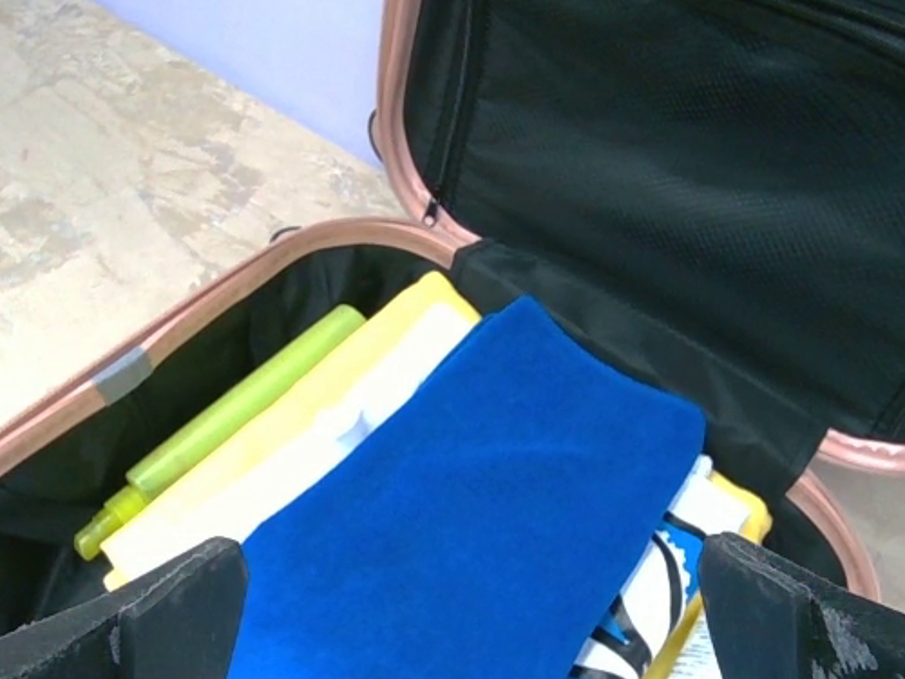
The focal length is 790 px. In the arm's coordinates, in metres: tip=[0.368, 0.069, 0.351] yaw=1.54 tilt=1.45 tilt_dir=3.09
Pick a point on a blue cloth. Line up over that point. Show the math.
Blue cloth: pixel (462, 497)
Going straight down, the gripper lands: below the image
Gap right in the image ~ 0.030 m
Gap up in the image ~ 0.162 m
Image right, in the arm's axes = (cos(yaw), sin(yaw)) = (cos(1.54), sin(1.54)) = (0.031, 1.000)
Image up, in the arm's axes = (-sin(yaw), cos(yaw)) = (-1.000, 0.031)
Move = gap right * image right + gap up * image up = 0.030 * (0.031, 1.000) + 0.162 * (-1.000, 0.031) = (-0.161, 0.035) m
New position = tip + move = (0.368, 0.069) + (-0.161, 0.035) = (0.207, 0.104) m
Length of the move = sqrt((-0.161)**2 + 0.035**2) = 0.165 m
Lined up to begin with (within 0.02 m)? 0.165 >= 0.02, so no
